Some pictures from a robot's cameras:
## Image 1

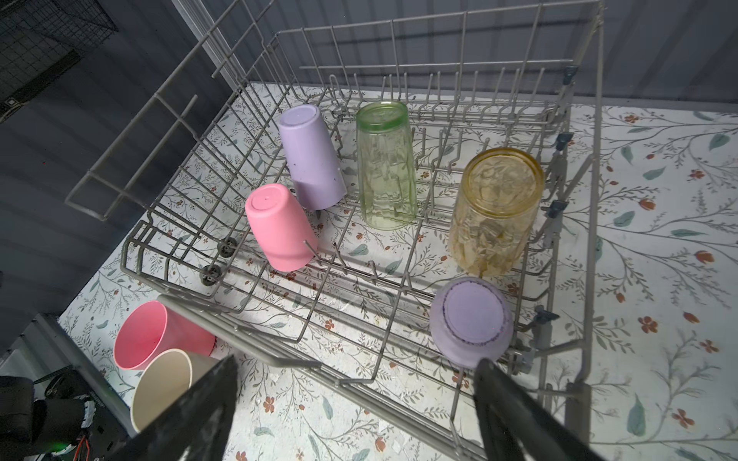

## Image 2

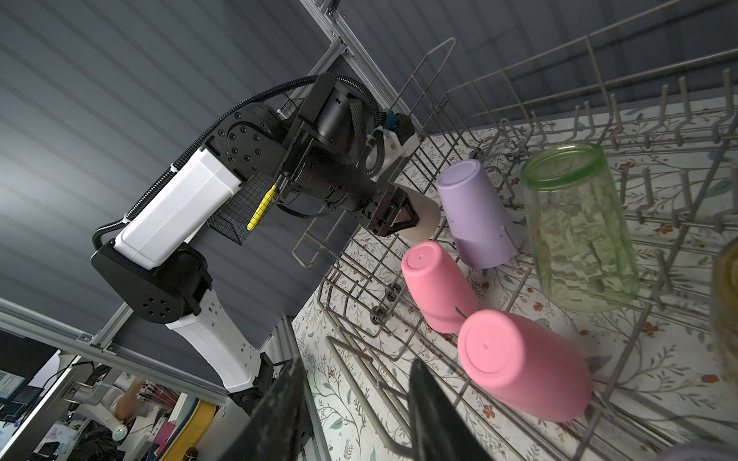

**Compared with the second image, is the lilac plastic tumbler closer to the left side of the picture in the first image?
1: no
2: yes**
2

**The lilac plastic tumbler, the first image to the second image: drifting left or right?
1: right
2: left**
1

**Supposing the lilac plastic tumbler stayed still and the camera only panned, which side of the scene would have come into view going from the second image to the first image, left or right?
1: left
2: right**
2

